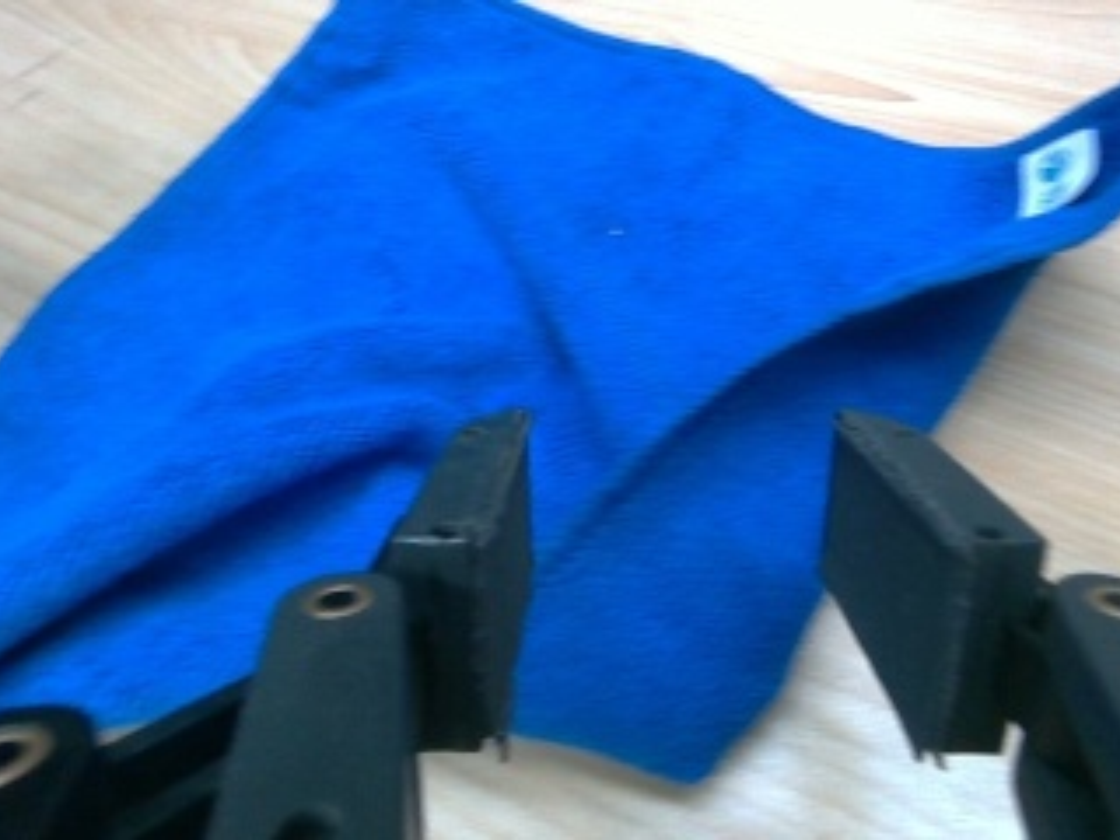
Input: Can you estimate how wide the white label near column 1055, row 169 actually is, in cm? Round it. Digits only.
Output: 2
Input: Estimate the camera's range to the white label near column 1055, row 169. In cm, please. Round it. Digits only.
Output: 18
